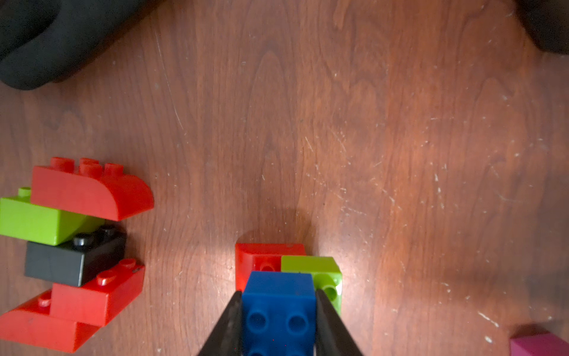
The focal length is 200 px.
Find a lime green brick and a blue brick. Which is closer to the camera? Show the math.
Lime green brick: pixel (44, 225), depth ≈ 10.9 cm
Blue brick: pixel (279, 298), depth ≈ 7.8 cm
Depths: 7.8 < 10.9
Answer: blue brick
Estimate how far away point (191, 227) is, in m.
0.143
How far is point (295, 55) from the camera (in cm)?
13.3
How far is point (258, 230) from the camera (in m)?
0.143
